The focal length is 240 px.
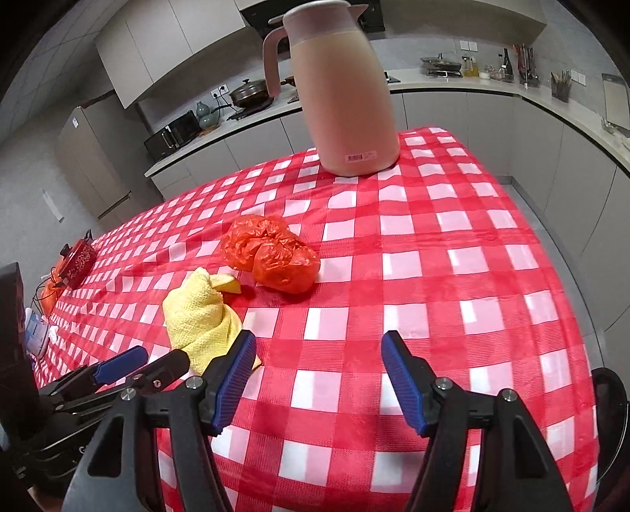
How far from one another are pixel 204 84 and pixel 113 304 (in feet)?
6.97

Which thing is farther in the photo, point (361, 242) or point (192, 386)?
point (361, 242)

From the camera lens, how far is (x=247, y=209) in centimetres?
32.9

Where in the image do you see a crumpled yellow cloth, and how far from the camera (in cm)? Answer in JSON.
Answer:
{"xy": [201, 315], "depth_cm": 18.8}

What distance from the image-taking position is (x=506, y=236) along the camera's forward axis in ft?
0.62

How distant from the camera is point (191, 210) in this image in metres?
0.44

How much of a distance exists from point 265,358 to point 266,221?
0.411 ft

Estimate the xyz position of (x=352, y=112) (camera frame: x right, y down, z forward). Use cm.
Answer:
(4.4, -19.7, 25.2)

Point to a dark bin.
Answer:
(614, 398)

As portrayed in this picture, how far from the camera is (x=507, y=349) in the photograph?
0.13 m

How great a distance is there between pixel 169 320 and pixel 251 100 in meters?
1.80

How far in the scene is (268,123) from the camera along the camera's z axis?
1.33 metres

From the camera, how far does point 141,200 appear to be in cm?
169.9

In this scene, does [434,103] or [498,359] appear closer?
[498,359]

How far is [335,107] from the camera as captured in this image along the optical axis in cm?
25.0

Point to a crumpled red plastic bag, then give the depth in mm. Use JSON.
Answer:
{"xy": [272, 252], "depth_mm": 201}

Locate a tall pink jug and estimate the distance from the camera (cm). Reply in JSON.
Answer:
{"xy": [342, 86], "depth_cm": 22.6}

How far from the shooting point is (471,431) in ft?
0.35

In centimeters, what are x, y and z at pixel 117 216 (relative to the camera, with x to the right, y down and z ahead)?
(-194.1, -53.2, 171.3)

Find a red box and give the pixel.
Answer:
(77, 259)

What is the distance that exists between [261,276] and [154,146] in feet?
7.28

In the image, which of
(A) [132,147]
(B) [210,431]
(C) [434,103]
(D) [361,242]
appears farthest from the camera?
(A) [132,147]
